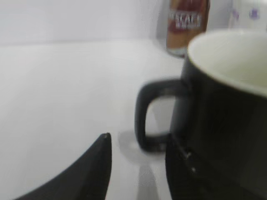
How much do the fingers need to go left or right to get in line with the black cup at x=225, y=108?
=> right 42 mm
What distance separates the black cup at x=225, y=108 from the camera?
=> 102 mm
